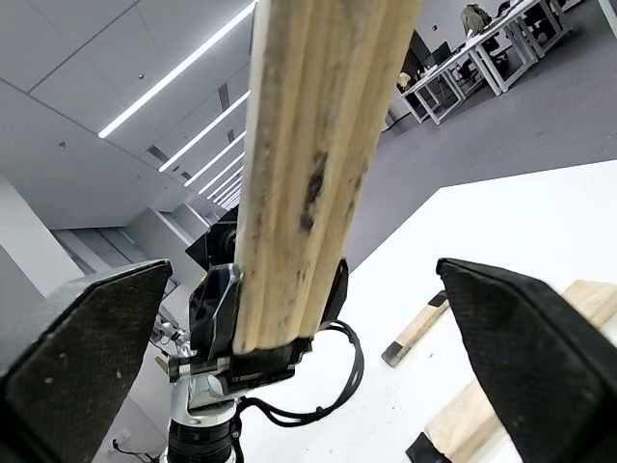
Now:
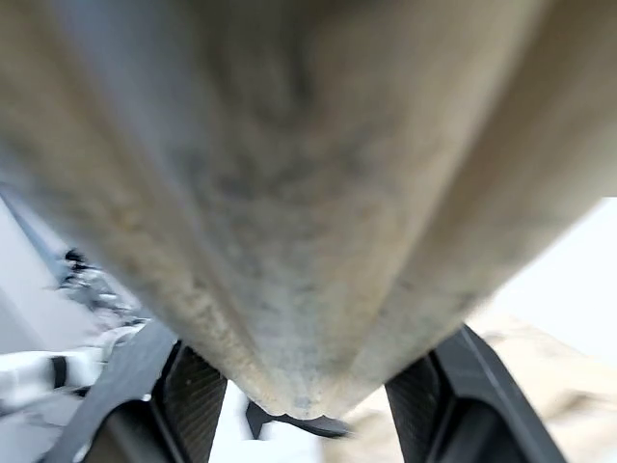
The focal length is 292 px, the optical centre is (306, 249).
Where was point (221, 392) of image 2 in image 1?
on the gripper
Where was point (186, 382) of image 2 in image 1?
on the gripper
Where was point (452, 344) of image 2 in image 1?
on the gripper
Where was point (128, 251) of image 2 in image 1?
moved
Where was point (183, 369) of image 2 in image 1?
on the gripper
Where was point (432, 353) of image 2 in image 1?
on the gripper
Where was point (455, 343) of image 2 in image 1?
on the gripper
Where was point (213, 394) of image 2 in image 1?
on the gripper
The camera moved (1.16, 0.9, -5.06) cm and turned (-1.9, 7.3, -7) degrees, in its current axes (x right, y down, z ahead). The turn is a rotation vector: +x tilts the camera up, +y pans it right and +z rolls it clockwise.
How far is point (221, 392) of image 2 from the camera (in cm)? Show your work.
In image 1: it moves with the camera, so can't triangulate
Depth ~ 7.9 cm
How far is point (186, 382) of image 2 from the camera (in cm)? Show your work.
In image 1: it moves with the camera, so can't triangulate
Depth ~ 6.3 cm
